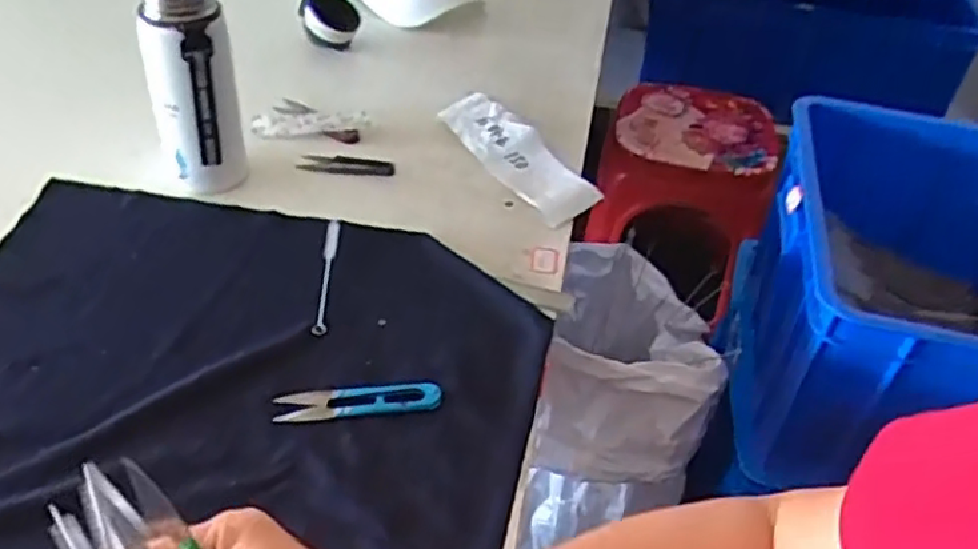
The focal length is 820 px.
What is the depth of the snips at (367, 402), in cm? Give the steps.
Edge pixels: (273, 403), (441, 389)
Actual size across the view ≈ 13.2 cm
Size in pixels = √((441 - 273)² + (403 - 389)²) = 169 px
Distance = focal length · actual size / size in pixels = 820 · 13.2 / 169 = 64.0 cm
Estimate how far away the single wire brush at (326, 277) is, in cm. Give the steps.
Edge pixels: (333, 219), (318, 336)
Actual size across the view ≈ 11.0 cm
Size in pixels = √((333 - 318)² + (336 - 219)²) = 118 px
Distance = focal length · actual size / size in pixels = 820 · 11.0 / 118 = 76.4 cm
